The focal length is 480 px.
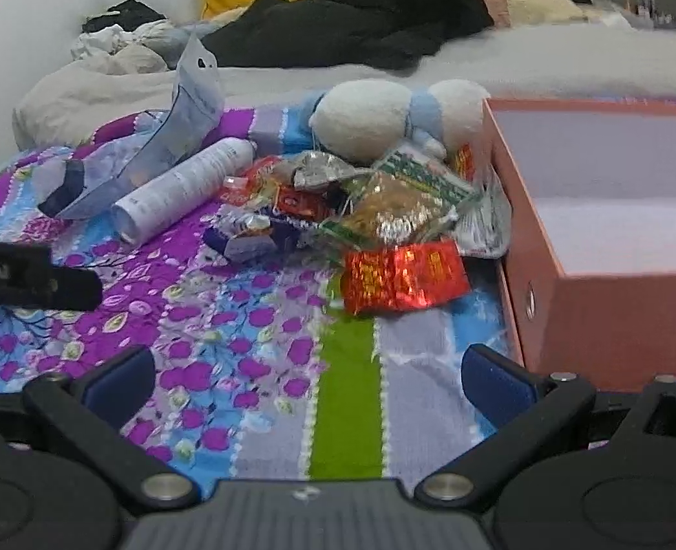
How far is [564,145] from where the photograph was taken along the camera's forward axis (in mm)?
475

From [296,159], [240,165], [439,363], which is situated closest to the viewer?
[439,363]

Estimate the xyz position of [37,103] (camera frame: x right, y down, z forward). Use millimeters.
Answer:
(-626, -347, 812)

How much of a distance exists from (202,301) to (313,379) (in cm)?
14.2

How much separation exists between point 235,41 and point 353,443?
83.0 centimetres

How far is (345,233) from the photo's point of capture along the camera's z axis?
1.451ft

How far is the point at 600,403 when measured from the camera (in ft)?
0.279

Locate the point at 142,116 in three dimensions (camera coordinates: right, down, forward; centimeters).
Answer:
(-32.2, -25.9, 71.5)

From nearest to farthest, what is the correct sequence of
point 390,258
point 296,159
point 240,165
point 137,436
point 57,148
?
1. point 137,436
2. point 390,258
3. point 296,159
4. point 240,165
5. point 57,148

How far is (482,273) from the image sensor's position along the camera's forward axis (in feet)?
1.358

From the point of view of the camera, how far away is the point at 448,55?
2.864 feet

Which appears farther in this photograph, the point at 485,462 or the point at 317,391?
the point at 317,391

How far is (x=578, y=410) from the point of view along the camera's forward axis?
7.8cm

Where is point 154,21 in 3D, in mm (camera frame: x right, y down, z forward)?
(-776, -1072, 1738)

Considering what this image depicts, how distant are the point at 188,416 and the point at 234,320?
0.347 feet

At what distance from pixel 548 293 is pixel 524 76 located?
1.902ft

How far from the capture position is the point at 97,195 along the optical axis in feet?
1.672

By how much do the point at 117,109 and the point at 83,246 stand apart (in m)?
0.421

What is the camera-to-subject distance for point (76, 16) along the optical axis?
62.62 inches

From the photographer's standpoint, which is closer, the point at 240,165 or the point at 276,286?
the point at 276,286

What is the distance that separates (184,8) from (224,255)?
1956mm

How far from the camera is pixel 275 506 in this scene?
55mm

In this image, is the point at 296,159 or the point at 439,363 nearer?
the point at 439,363
